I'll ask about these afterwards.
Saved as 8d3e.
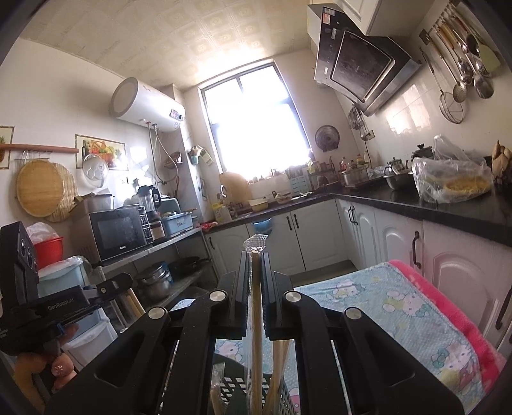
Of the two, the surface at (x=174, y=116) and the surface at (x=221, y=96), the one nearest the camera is the surface at (x=174, y=116).
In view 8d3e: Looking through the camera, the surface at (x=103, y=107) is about 4.0 ft away.
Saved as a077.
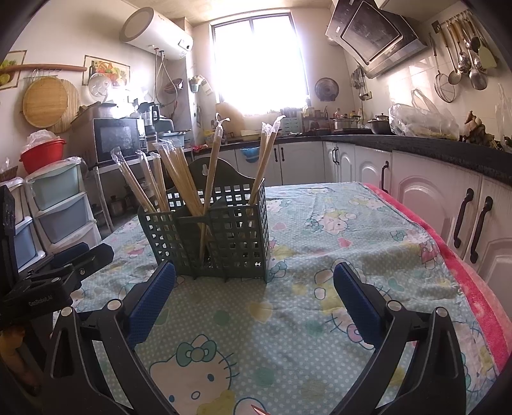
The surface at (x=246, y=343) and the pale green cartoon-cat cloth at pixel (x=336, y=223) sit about 1.0 ft from each other.
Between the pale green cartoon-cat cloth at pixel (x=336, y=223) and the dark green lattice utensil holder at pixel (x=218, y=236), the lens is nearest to the dark green lattice utensil holder.
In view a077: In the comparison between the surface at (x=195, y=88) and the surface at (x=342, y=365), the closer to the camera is the surface at (x=342, y=365).
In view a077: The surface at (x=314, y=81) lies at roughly 6.2 ft from the camera.
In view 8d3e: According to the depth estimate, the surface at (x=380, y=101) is 3.4 ft from the camera.
